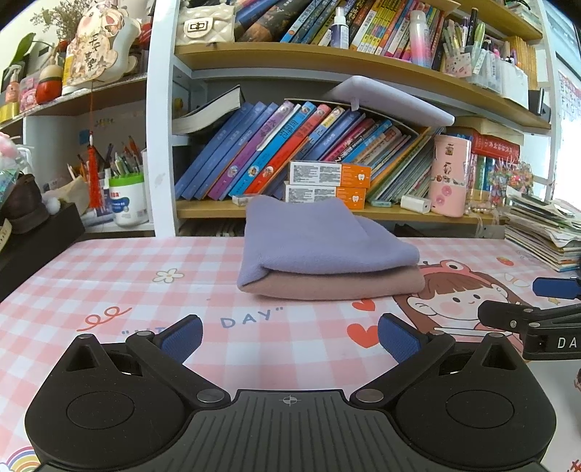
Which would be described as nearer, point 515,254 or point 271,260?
point 271,260

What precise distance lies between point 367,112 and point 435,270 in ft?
1.057

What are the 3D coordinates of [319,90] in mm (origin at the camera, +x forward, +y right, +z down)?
(499, 59, -335)

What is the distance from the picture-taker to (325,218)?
0.345m

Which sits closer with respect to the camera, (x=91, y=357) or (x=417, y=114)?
(x=91, y=357)

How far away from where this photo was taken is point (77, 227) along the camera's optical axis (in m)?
0.418

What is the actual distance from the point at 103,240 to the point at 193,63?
1.188 ft

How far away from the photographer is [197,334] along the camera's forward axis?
0.400 ft

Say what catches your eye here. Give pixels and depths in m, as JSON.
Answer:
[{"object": "bookshelf", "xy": [327, 65], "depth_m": 0.418}, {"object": "folded pink garment", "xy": [341, 285], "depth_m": 0.262}, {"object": "pink checked table mat", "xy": [109, 276], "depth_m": 0.293}]

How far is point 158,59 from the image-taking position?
31.1cm

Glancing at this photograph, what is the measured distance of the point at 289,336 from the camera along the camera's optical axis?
220 millimetres

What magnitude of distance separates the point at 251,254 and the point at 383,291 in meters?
0.141

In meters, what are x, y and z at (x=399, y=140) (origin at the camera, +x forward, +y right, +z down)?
(0.495, 0.223, -0.226)

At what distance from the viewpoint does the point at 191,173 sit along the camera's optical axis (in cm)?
47.5

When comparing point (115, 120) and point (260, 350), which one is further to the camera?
point (115, 120)

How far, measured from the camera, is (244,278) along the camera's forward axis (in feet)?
0.797

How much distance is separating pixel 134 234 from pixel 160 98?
0.894ft

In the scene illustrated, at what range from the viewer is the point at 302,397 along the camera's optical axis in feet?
0.198
